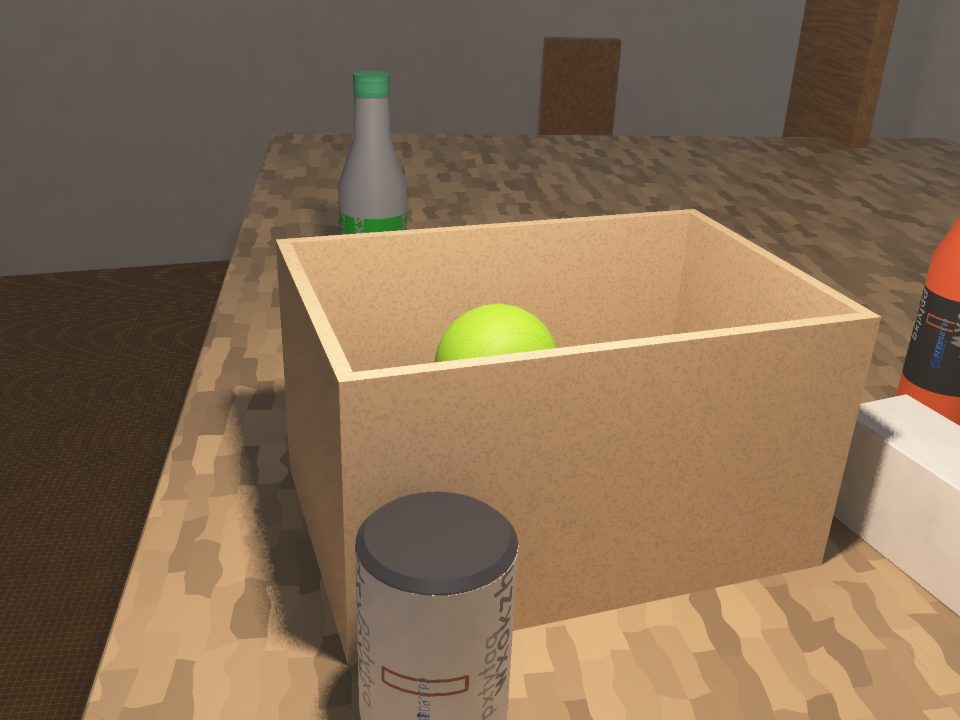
Camera distance of the can seen at <435, 609>?
a) 0.247 m b) 0.405 m
-> b
Tell me how far into the scene point <728, 279> sits, measured from the camera.
a) 0.448 m b) 0.311 m c) 0.646 m
-> c
How much distance lies between the can seen at <435, 609> and point <341, 361>, point to point?
a) 0.124 m b) 0.226 m
-> a
Relative to point <658, 558>, how far back does point <150, 309> sit?
a) 1.208 m b) 2.467 m
-> b
